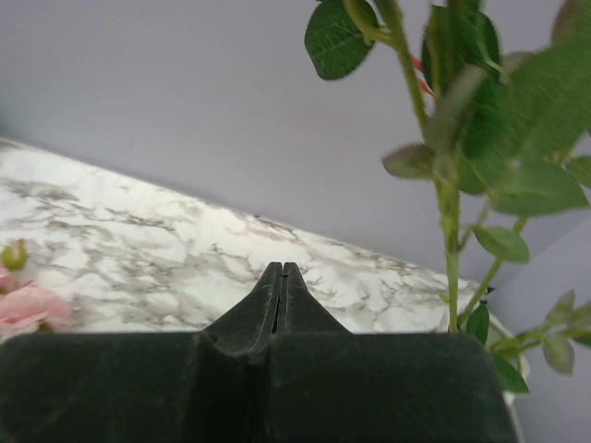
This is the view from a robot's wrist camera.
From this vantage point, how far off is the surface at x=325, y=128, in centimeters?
47.9

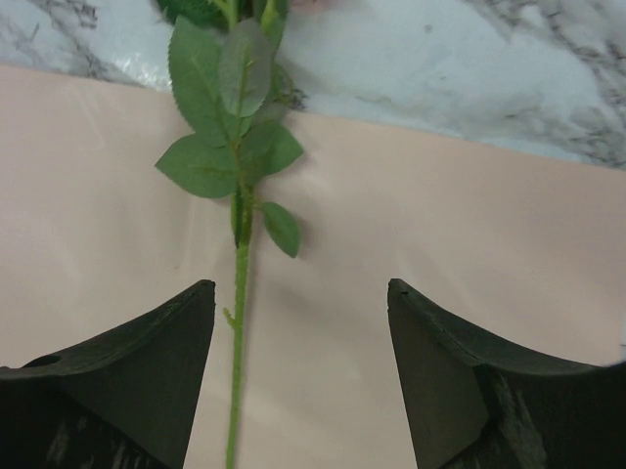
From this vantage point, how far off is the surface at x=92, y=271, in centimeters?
21.9

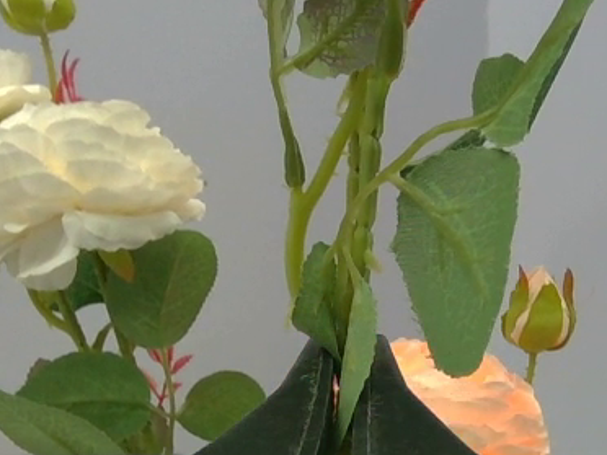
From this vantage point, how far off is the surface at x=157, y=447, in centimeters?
22.5

